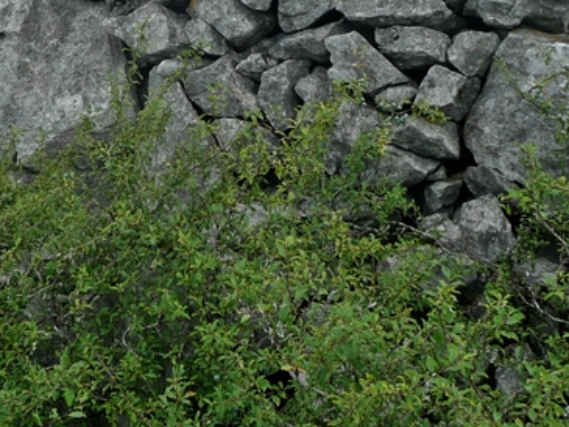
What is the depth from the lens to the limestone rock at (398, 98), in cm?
435.0
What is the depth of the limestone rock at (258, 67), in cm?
440.0
